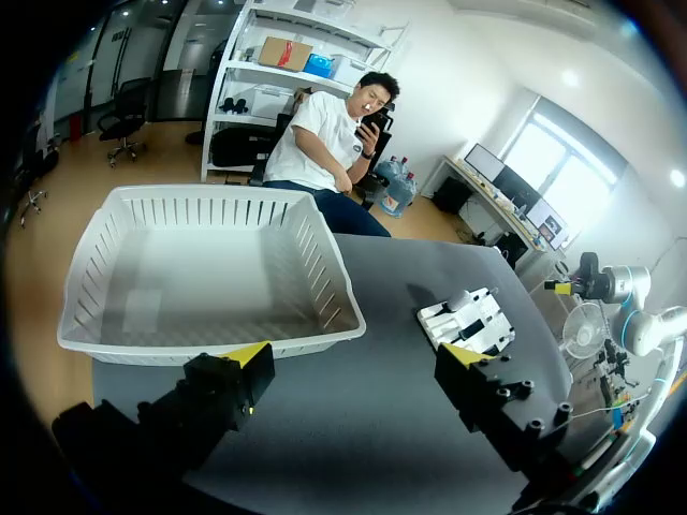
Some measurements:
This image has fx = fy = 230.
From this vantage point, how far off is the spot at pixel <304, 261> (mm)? 340 mm.
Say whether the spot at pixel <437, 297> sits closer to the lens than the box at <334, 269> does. No.
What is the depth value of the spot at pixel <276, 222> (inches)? 14.3 in.
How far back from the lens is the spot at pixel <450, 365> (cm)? 8.7 cm.
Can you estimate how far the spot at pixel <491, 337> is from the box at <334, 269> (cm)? 38.3 cm.
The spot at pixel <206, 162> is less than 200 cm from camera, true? Yes.
